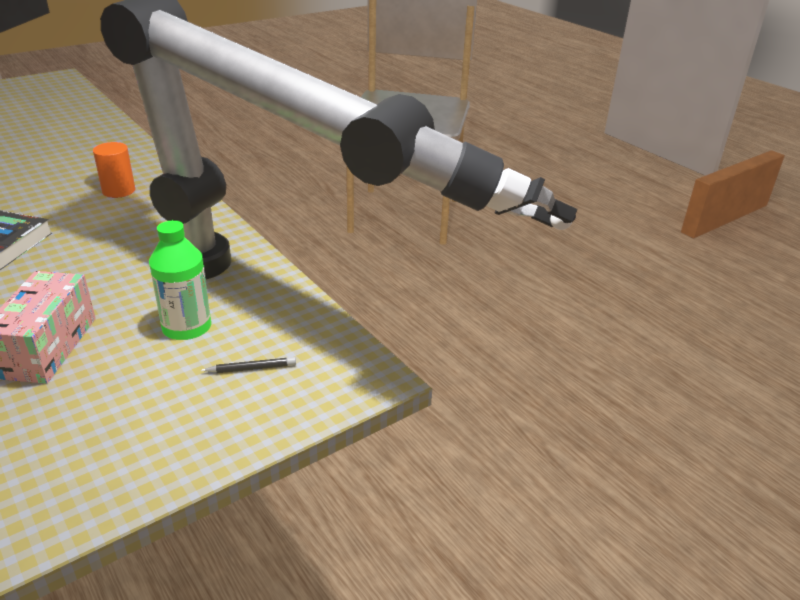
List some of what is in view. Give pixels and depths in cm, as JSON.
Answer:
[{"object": "bottle", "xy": [179, 284], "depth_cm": 87.0}, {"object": "pen", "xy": [252, 365], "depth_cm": 86.7}]

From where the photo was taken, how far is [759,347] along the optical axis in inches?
94.74

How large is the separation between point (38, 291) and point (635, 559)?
4.726ft

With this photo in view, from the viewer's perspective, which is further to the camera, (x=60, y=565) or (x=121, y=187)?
(x=121, y=187)

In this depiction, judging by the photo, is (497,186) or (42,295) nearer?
(497,186)

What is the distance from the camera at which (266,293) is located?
39.68 inches

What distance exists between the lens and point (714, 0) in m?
3.205

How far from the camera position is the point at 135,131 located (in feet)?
4.812

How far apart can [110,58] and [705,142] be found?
3671 millimetres

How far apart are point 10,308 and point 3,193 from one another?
48.1cm

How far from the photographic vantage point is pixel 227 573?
1.648 m

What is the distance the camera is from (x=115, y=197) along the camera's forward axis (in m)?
1.226

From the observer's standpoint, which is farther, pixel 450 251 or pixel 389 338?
pixel 450 251

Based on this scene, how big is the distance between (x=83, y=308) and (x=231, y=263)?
22.6 cm

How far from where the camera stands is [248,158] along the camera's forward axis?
11.529ft

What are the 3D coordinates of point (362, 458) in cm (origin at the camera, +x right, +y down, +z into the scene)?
(-10.1, 42.5, 194.7)

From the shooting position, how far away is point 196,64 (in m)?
0.818

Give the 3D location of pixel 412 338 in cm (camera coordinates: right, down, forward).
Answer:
(4.1, 12.7, 238.6)
